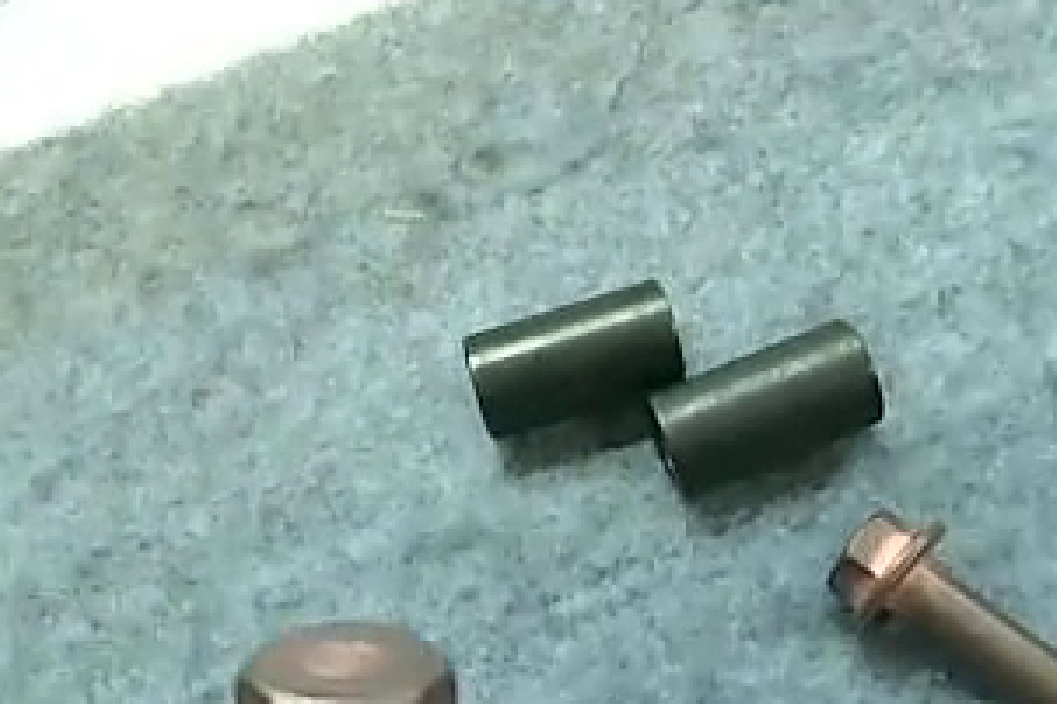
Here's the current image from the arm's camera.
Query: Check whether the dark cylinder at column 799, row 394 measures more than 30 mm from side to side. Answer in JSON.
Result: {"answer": false}
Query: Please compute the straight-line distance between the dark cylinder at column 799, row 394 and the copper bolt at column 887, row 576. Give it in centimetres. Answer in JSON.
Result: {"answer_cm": 3.3}
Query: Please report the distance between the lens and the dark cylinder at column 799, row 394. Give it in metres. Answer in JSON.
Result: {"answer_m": 0.247}
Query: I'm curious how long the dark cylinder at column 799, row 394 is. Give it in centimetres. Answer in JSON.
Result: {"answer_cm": 3.5}
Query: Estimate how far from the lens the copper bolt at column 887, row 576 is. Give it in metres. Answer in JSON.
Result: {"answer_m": 0.233}
